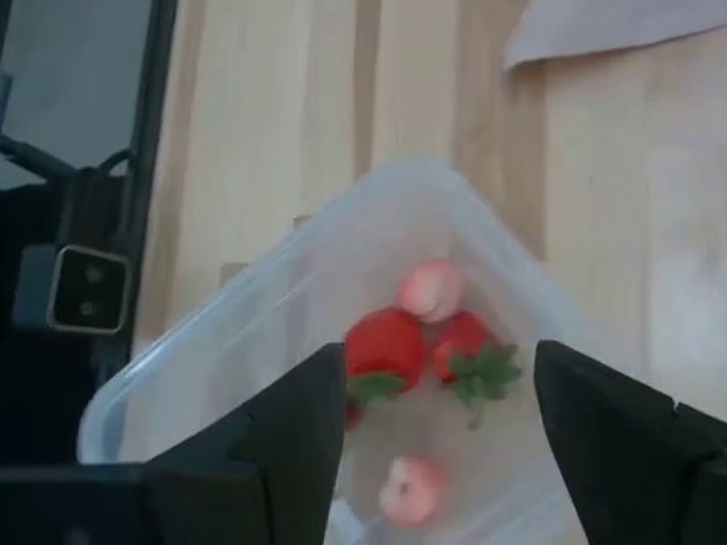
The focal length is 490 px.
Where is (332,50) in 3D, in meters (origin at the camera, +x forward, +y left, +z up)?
(0.288, 0.018, 0.130)

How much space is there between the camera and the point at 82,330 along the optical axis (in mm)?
260

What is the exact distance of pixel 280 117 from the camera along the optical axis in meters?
0.291

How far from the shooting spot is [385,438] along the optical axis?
0.778 feet

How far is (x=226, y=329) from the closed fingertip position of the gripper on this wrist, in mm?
101

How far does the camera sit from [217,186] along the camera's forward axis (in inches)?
11.67

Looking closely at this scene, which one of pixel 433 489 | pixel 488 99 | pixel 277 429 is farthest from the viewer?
pixel 488 99

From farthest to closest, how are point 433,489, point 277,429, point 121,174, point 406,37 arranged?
1. point 121,174
2. point 406,37
3. point 433,489
4. point 277,429

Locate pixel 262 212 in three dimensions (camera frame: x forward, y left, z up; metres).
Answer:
(0.283, 0.057, 0.034)

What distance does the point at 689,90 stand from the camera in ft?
0.720

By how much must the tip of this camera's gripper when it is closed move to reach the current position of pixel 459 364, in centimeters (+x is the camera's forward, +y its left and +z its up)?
(10.5, -2.5, -2.1)

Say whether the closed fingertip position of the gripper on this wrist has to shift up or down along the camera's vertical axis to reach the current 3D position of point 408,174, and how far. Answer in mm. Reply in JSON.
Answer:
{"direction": "up", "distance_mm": 52}

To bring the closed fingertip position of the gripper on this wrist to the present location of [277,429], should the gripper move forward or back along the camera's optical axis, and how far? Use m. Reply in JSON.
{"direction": "back", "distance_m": 0.041}

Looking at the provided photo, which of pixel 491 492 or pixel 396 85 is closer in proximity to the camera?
pixel 491 492

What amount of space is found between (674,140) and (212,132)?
0.253 m

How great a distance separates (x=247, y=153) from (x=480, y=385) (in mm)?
187

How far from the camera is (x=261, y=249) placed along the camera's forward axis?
27.9 centimetres

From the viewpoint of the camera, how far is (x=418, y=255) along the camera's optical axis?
247 millimetres

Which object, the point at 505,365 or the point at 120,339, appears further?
the point at 120,339

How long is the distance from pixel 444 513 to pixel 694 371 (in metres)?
0.127

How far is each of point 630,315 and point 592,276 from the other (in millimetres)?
24

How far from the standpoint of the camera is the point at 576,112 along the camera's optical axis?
23.5 cm

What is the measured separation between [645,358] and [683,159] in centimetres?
9.3

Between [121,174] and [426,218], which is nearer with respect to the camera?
[426,218]

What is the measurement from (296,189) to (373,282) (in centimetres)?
7.2

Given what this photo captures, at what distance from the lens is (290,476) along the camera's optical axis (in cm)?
6.7

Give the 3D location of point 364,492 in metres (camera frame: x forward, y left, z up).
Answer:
(0.236, -0.001, -0.106)
